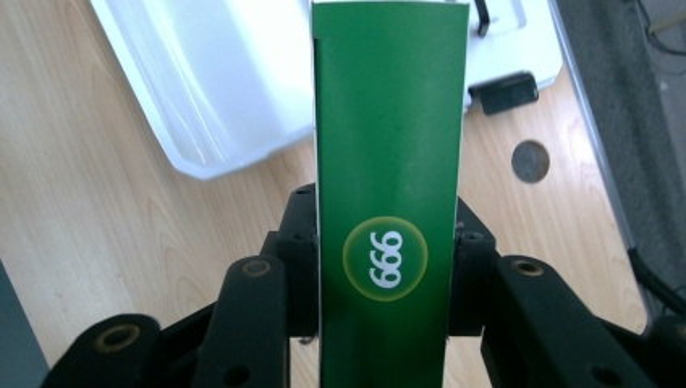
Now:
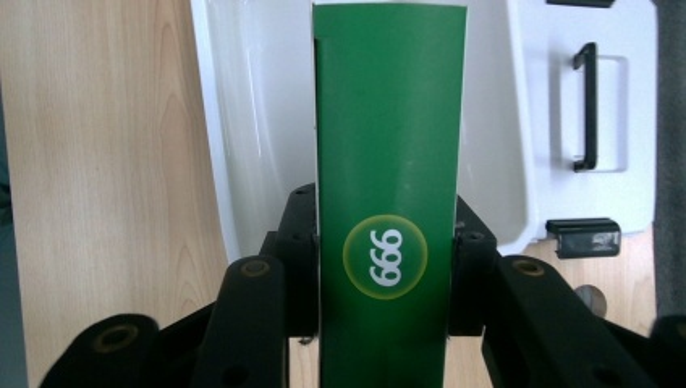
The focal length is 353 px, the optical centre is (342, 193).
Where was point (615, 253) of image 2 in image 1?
[537, 96]
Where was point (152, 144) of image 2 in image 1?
[91, 117]
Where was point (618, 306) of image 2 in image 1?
[559, 152]
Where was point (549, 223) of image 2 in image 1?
[471, 90]
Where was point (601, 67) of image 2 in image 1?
out of view
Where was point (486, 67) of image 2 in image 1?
out of view
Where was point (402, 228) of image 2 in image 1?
moved
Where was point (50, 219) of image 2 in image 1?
[17, 209]
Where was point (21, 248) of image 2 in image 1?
out of view
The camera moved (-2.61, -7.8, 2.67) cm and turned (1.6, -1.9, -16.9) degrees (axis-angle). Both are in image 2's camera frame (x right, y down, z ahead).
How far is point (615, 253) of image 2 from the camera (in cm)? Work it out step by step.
Match in image 1: (537, 96)
Lens distortion: small
Corrected for the turn = (537, 96) rotated by (-1.6, 1.9, 16.9) degrees = (570, 168)
Disparity in y = 168 - 253 = -85 px
Pixels from centre = 168 - 193 = -25 px
Depth = (focal length × move down - pixels from centre × move ahead) / disparity = (353 × (-7.8) - (-25) × 2.67) / (-85) = (-2753.4 - (-66.75)) / (-85) = -2686.65 / (-85) = 31.6 cm
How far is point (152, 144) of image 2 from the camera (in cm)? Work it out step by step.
Match in image 1: (91, 117)
Lens distortion: small
Corrected for the turn = (91, 117) rotated by (-1.6, 1.9, 16.9) degrees = (140, 63)
Disparity in y = 63 - 144 = -81 px
Pixels from centre = 63 - 193 = -130 px
Depth = (focal length × move down - pixels from centre × move ahead) / disparity = (353 × (-7.8) - (-130) × 2.67) / (-81) = (-2753.4 - (-347.1)) / (-81) = -2406.3 / (-81) = 29.7 cm
